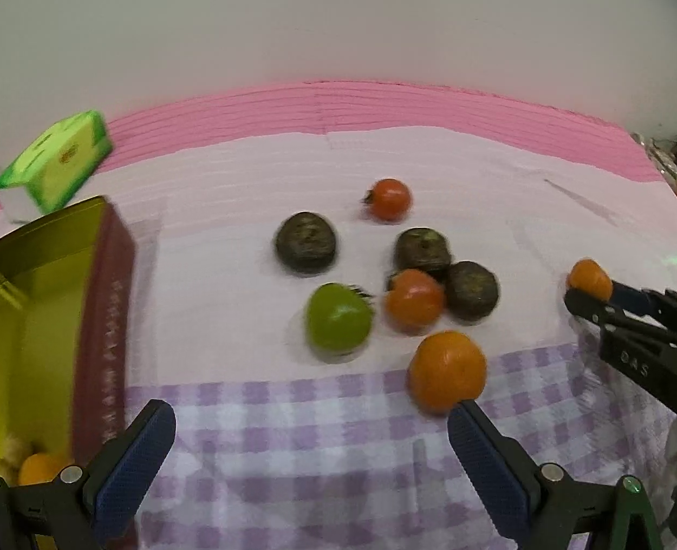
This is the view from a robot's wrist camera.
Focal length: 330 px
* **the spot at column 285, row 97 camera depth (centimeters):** 37
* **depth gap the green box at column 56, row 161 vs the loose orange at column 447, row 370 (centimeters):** 8
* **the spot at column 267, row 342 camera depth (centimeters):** 18
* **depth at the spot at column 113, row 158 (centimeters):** 31
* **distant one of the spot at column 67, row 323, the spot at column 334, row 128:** spot at column 334, row 128
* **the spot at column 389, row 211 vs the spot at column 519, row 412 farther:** spot at column 389, row 211
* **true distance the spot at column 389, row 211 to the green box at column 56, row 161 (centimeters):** 33
